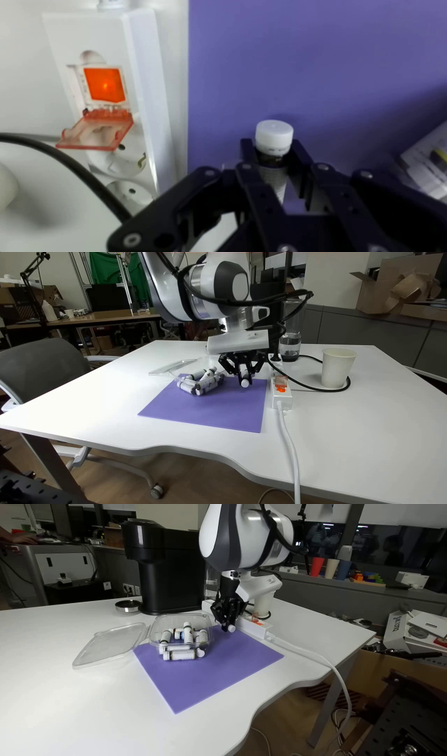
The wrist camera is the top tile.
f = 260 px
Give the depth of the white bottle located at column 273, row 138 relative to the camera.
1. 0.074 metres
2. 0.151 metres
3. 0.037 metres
2
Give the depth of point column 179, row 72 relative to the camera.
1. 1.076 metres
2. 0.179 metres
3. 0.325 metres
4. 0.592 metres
2
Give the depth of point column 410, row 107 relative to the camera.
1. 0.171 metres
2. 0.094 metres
1
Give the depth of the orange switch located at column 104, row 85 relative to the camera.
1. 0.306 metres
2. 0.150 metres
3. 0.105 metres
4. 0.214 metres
2
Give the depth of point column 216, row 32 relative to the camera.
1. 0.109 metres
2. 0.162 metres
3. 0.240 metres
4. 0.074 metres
2
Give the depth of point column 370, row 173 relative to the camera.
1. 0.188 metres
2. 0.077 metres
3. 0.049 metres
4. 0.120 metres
4
